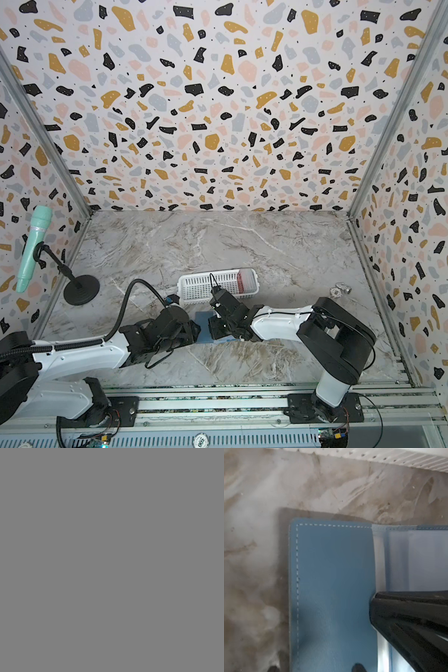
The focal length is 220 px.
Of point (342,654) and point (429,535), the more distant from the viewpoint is point (429,535).
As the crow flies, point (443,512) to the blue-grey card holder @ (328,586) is 13.2 centimeters.
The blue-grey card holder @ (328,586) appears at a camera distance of 12.1 centimeters.
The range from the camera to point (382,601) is 13.2 centimeters.
